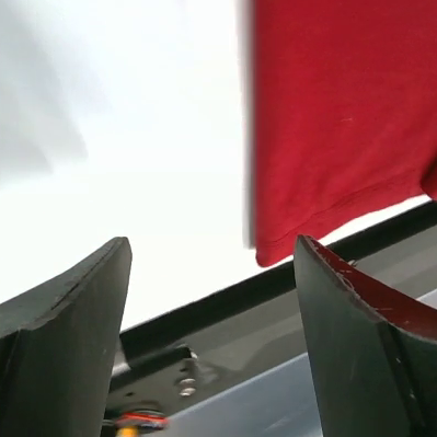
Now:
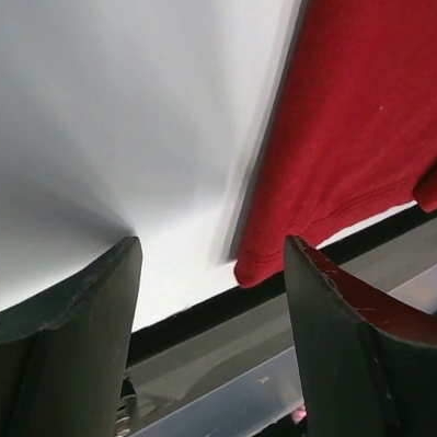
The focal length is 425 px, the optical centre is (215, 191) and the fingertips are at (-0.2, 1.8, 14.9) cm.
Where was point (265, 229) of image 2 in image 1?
[265, 218]
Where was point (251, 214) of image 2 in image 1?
[254, 206]
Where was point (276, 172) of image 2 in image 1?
[260, 175]
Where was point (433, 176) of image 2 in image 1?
out of view
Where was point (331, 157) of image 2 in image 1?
[313, 160]
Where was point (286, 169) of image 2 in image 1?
[266, 173]
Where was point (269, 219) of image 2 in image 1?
[266, 210]
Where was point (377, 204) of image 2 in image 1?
[381, 196]
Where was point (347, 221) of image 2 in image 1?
[354, 213]
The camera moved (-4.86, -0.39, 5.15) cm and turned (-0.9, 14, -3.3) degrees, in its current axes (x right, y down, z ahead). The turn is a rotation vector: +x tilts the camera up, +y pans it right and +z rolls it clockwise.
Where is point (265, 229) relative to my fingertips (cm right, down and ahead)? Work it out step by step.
Same point in image 1: (265, 218)
Lens distortion: small
Without the rotation = (265, 218) rotated by (0.9, -14, 3.3) degrees = (159, 211)
Parallax in x = 159 − 265 = -106 px
Pixels from centre = 159 − 215 = -56 px
Depth = (focal length × move right − pixels from centre × move ahead) / parallax = (425 × (-4.86) − (-56) × 5.15) / (-106) = (-2065.5 − (-288.4)) / (-106) = -1777.1 / (-106) = 16.8 cm
Right of the camera = (x − centre x) × depth / focal length = (265 − 215) × 16.8 / 425 = 2.0 cm
Down from the camera = (y − centre y) × depth / focal length = (229 − 191) × 16.8 / 425 = 1.5 cm
From the fingertips = (right, down, depth) − fingertips = (2.0, 1.5, 16.8) − (-0.2, 1.8, 14.9) = (2.2, -0.3, 1.9) cm
Between the fingers? maybe
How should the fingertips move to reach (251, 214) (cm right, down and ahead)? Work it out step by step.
Same point in image 1: (254, 206)
Lens distortion: small
Without the rotation = (254, 206) rotated by (0.9, -14, 3.3) degrees = (149, 199)
Parallax in x = 149 − 251 = -102 px
Pixels from centre = 149 − 215 = -66 px
Depth = (focal length × move right − pixels from centre × move ahead) / parallax = (425 × (-4.86) − (-66) × 5.15) / (-102) = (-2065.5 − (-339.9)) / (-102) = -1725.6 / (-102) = 16.9 cm
Right of the camera = (x − centre x) × depth / focal length = (251 − 215) × 16.9 / 425 = 1.4 cm
Down from the camera = (y − centre y) × depth / focal length = (214 − 191) × 16.9 / 425 = 0.9 cm
From the fingertips = (right, down, depth) − fingertips = (1.4, 0.9, 16.9) − (-0.2, 1.8, 14.9) = (1.6, -0.9, 2.0) cm
Between the fingers? no
